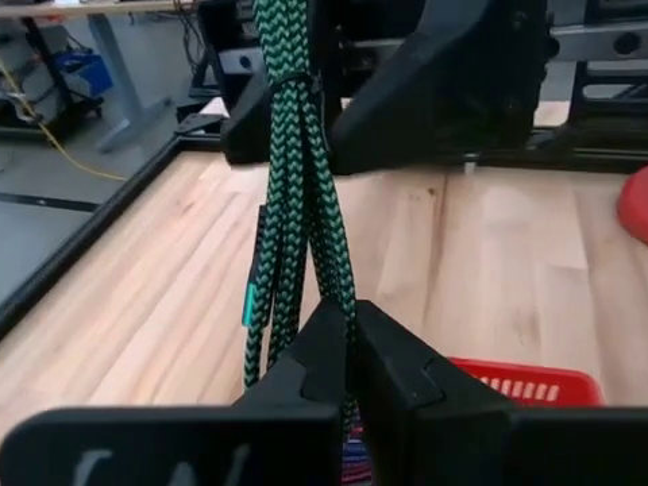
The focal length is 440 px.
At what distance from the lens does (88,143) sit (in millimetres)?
2779

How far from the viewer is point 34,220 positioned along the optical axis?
2.17 meters

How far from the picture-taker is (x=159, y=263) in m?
0.48

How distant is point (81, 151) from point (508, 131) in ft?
10.05

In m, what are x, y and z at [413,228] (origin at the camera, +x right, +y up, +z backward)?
(0.096, 0.015, -0.476)

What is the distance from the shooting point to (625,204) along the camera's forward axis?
1.446ft

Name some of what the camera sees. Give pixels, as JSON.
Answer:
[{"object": "green braided cable", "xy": [296, 203]}]

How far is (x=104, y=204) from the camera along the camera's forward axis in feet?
1.80

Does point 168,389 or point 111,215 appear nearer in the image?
point 168,389

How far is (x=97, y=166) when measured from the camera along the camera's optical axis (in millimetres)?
2529

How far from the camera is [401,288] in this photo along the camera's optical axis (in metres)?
0.41

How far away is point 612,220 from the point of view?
45.1 centimetres

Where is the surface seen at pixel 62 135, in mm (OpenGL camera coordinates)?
(-1752, 720, -2865)

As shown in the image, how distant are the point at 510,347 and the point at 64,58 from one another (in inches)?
141.17

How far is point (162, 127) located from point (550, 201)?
279.3cm

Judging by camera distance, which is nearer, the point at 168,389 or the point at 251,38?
the point at 251,38

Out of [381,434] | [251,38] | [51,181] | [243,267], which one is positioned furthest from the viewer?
[51,181]

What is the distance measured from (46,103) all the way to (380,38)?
320.6 cm
